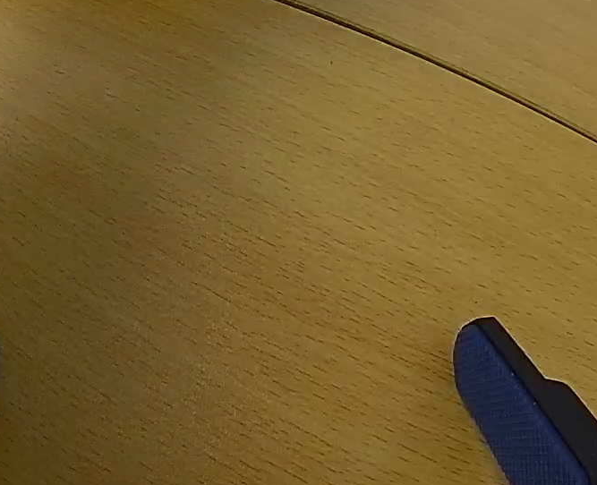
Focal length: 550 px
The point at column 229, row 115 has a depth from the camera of 159 millimetres.
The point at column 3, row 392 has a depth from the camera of 115 millimetres.
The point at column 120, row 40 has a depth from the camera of 171 millimetres.
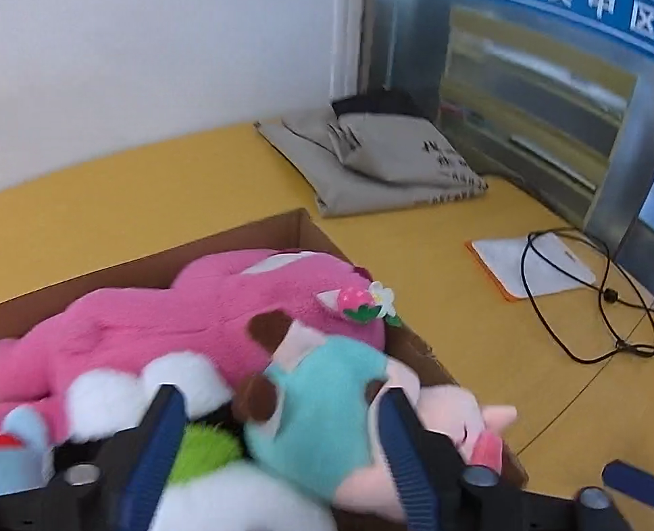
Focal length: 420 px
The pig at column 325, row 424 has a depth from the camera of 208 millimetres.
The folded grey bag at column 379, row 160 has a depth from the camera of 624 millimetres.
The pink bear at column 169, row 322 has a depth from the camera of 277 millimetres.
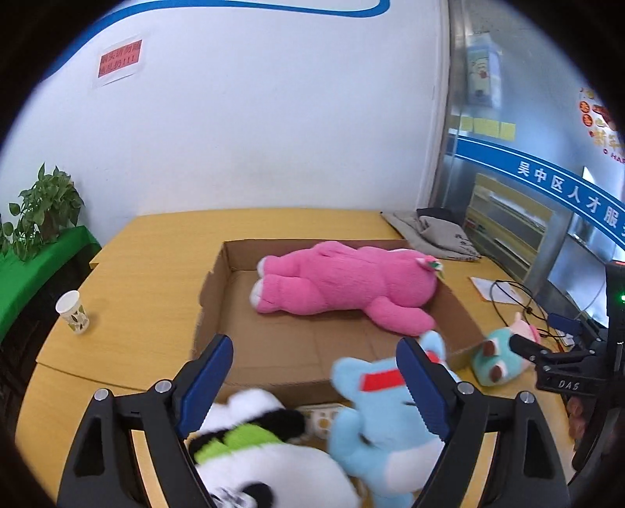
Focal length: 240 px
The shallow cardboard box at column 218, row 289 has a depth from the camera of 431 millimetres.
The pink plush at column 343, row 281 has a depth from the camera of 400 millimetres.
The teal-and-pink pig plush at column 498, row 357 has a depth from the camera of 278 millimetres.
